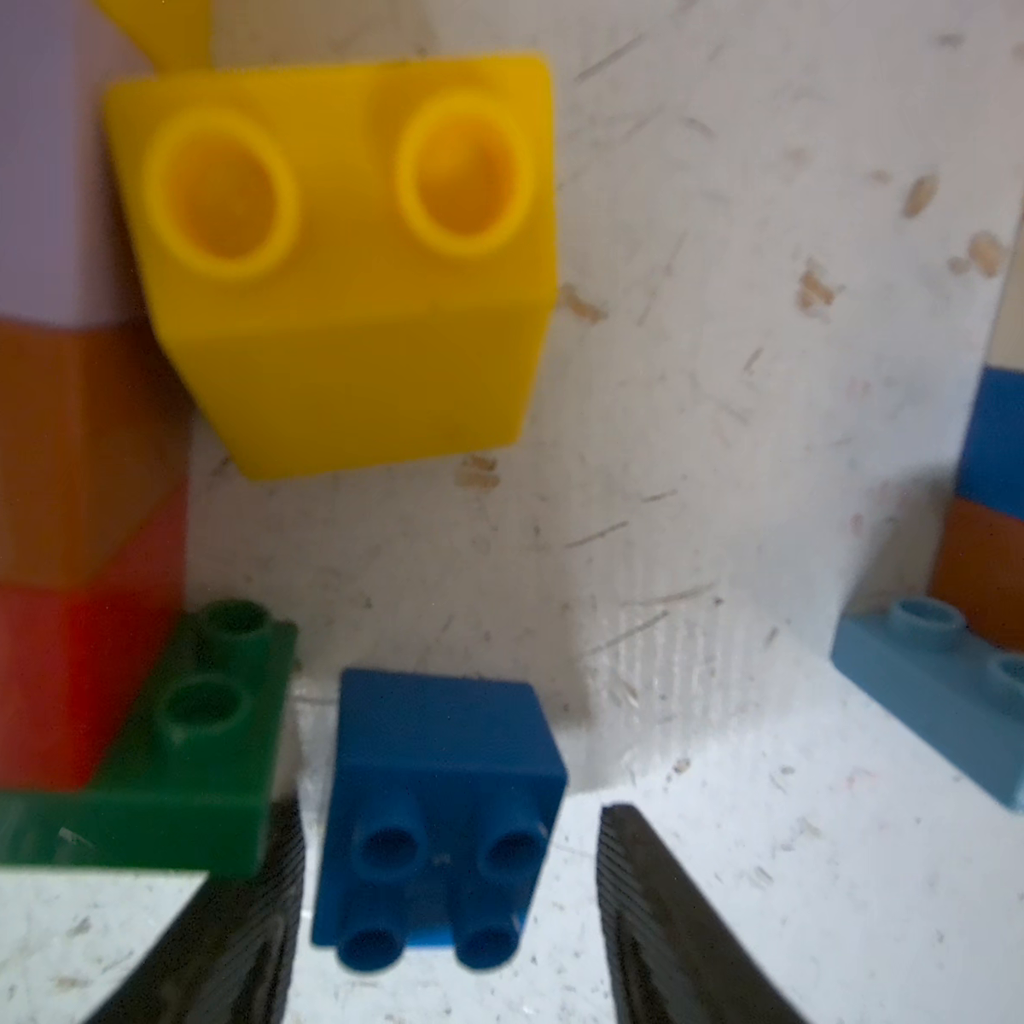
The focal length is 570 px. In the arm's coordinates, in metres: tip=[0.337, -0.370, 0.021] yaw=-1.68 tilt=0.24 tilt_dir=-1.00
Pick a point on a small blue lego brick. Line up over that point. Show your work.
Small blue lego brick: at (997, 706)
Where the gripper would land: (451, 837)
Error right in the image ≈ 0.071 m
Error up in the image ≈ 0.030 m
Image right, in the arm's axes = (cos(yaw), sin(yaw)) = (cos(-1.68), sin(-1.68)) = (-0.109, -0.994)
Image up, in the arm's axes = (-sin(yaw), cos(yaw)) = (0.994, -0.109)
Move = error right × image right + error up × image up = 0.071 × (-0.109, -0.994) + 0.030 × (0.994, -0.109) = (0.022, -0.074) m
Target = tip + move = (0.337, -0.370) + (0.022, -0.074) = (0.359, -0.444) m
Length of the move = √(0.022² + (-0.074)²) = 0.077 m
Lined up to begin with (within 0.02 m)? 0.077 ≥ 0.02, so no
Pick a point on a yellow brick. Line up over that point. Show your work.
Yellow brick: at (343, 200)
Where the gripper would land: (451, 837)
Error right in the image ≈ -0.012 m
Error up in the image ≈ 0.085 m
Image right, in the arm's axes = (cos(yaw), sin(yaw)) = (cos(-1.68), sin(-1.68)) = (-0.109, -0.994)
Image up, in the arm's axes = (-sin(yaw), cos(yaw)) = (0.994, -0.109)
Move = error right × image right + error up × image up = -0.012 × (-0.109, -0.994) + 0.085 × (0.994, -0.109) = (0.086, 0.003) m
Target = tip + move = (0.337, -0.370) + (0.086, 0.003) = (0.423, -0.367) m
Length of the move = √(0.086² + 0.003²) = 0.086 m
Lined up to begin with (within 0.02 m)? 0.086 ≥ 0.02, so no
